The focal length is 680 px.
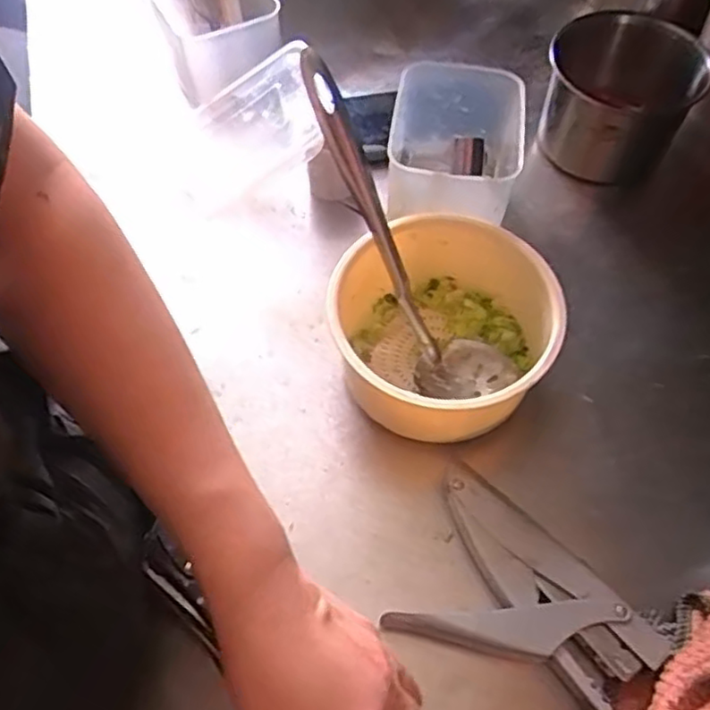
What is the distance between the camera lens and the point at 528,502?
0.426 m

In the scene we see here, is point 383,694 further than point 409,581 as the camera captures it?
No

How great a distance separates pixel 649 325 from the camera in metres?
0.474

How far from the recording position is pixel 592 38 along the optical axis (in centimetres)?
58.2

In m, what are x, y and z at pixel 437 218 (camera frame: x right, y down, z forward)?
(0.056, -0.092, 0.454)

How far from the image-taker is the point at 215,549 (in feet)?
0.959

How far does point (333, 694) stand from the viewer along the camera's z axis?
291mm

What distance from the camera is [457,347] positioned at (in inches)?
18.44

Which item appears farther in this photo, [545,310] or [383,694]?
[545,310]

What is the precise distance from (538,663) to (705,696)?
82 millimetres

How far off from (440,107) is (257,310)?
0.222 metres

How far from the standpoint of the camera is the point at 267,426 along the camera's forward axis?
0.455 m

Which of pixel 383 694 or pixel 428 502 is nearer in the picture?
pixel 383 694

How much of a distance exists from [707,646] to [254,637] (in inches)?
9.34

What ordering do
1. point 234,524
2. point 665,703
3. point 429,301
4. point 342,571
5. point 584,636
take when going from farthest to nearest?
point 429,301 → point 342,571 → point 584,636 → point 665,703 → point 234,524

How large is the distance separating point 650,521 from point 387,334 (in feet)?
0.691

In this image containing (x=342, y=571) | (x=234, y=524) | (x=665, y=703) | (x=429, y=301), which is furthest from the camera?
(x=429, y=301)

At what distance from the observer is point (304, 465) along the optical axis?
0.441 meters

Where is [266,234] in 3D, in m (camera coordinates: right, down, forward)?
(-0.072, -0.097, 0.544)

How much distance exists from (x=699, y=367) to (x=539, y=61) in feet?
1.057

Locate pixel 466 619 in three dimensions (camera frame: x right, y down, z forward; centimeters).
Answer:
(6.1, 14.5, 37.0)

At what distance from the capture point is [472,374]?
464mm

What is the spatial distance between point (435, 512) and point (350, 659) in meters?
0.131
